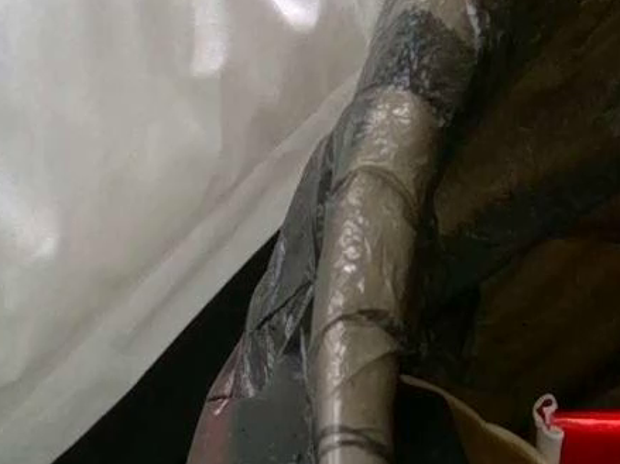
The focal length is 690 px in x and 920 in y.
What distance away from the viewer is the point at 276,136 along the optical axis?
37.5cm

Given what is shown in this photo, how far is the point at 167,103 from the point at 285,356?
18.8 centimetres

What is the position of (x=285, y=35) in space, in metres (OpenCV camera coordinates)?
(-0.013, -0.073, 0.358)

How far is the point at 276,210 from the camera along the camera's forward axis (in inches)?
15.87

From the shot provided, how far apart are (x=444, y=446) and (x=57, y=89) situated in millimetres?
200

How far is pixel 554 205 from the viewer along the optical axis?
0.216m

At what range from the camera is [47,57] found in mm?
263

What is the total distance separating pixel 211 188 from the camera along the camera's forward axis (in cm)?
34.6

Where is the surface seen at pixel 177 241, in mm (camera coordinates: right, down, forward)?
(-66, 4, 339)

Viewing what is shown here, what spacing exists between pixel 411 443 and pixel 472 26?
0.208 feet

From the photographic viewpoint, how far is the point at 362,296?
4.73 inches

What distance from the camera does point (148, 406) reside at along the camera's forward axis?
0.413 m

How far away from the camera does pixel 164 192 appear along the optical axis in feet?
1.043

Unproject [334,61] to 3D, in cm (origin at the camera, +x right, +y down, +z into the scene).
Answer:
(1.2, -7.0, 39.1)

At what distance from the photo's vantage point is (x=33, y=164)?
0.263 m

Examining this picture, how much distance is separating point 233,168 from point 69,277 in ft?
0.333

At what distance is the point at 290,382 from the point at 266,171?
248mm
